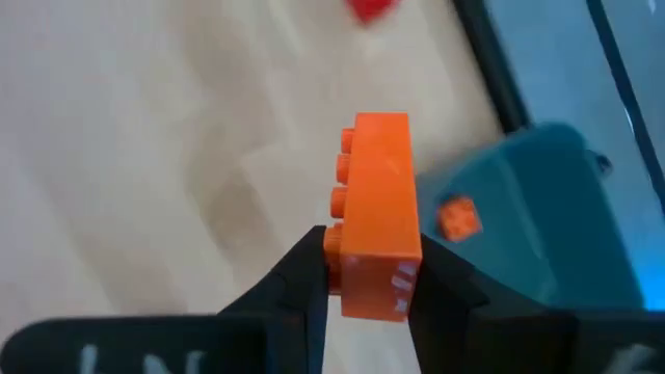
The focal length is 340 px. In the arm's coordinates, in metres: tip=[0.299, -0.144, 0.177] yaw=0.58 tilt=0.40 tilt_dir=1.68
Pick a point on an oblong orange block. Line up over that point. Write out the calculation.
Oblong orange block: pixel (376, 229)
Going straight down, the gripper lands at: (362, 243)
Offset right in the image ≈ -0.005 m (measured in the arm's xy plane; from this camera angle, the point appears right of the landing spot)
Offset up in the image ≈ 0.008 m
Image right, in the arm's axes = (cos(yaw), sin(yaw)) = (cos(0.58), sin(0.58)) = (0.836, 0.548)
Image up, in the arm's axes = (-sin(yaw), cos(yaw)) = (-0.548, 0.836)
Move = offset right · image right + offset up · image up = -0.005 · (0.836, 0.548) + 0.008 · (-0.548, 0.836) = (-0.009, 0.004) m
Target = tip + move = (0.299, -0.144) + (-0.009, 0.004) = (0.290, -0.140) m
Distance to move = √((-0.009)² + 0.004²) = 0.010 m
Already lined up (within 0.02 m)? 0.010 < 0.02, so yes
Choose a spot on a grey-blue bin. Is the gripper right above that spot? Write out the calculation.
Grey-blue bin: pixel (540, 208)
Going straight down, the gripper lands at: (362, 243)
Offset right in the image ≈ 0.237 m
Offset up in the image ≈ -0.002 m
Image right, in the arm's axes = (cos(yaw), sin(yaw)) = (cos(0.58), sin(0.58)) = (0.836, 0.548)
Image up, in the arm's axes = (-sin(yaw), cos(yaw)) = (-0.548, 0.836)
Move = offset right · image right + offset up · image up = 0.237 · (0.836, 0.548) + (-0.002) · (-0.548, 0.836) = (0.199, 0.128) m
Target = tip + move = (0.299, -0.144) + (0.199, 0.128) = (0.498, -0.016) m
Distance to move = √(0.199² + 0.128²) = 0.237 m
Lined up (within 0.02 m)? 0.237 ≥ 0.02, so no
